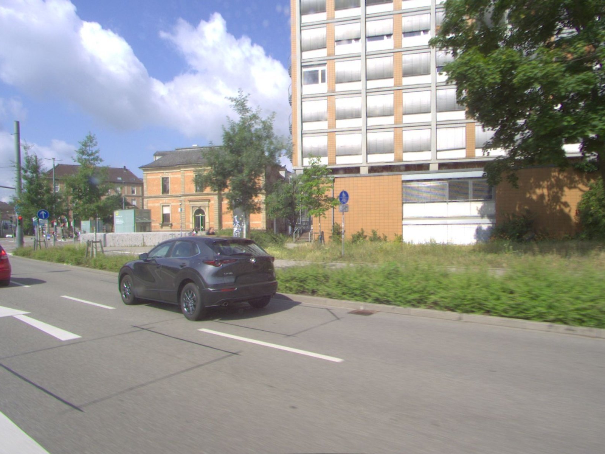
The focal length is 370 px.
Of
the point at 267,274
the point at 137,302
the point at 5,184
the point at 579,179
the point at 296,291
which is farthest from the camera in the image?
the point at 5,184

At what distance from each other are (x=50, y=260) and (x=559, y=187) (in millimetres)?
29713

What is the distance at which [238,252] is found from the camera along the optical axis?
7045 millimetres

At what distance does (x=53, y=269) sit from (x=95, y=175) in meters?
4.70

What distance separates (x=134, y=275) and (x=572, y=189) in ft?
78.3

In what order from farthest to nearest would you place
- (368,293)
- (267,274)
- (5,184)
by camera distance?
(5,184)
(368,293)
(267,274)

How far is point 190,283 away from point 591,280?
7.15 metres

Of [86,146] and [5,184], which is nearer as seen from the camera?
[86,146]

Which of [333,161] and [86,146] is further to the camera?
[333,161]

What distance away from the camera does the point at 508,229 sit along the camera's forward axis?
70.0ft

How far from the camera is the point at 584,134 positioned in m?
10.3

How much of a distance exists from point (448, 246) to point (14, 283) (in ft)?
53.6

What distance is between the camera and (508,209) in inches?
884

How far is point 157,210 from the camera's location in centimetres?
5846

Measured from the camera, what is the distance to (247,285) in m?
6.79

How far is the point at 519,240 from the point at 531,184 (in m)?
3.79

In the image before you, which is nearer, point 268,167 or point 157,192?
point 268,167

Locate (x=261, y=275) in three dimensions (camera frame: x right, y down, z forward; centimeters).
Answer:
(-76, 88, 707)

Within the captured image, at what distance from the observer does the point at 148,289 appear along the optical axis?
792 centimetres

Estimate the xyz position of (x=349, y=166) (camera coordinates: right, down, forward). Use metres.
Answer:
(4.87, -5.96, 37.80)

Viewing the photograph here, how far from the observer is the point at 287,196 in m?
35.6

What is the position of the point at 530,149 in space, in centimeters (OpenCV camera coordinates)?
(735, -241, 1158)

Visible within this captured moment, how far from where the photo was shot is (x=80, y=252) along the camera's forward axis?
21.3 metres
